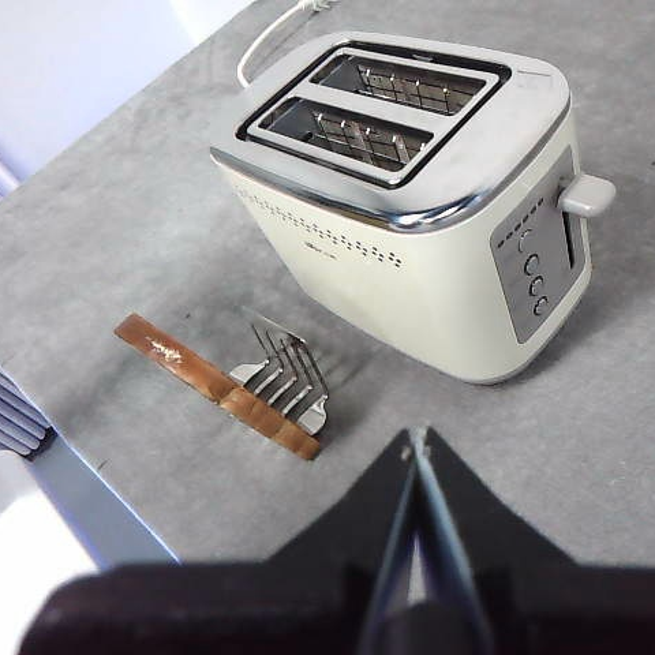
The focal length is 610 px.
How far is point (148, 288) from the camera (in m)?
0.632
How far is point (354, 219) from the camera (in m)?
0.346
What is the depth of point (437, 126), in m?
0.359
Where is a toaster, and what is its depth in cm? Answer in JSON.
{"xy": [422, 206], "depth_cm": 32.2}
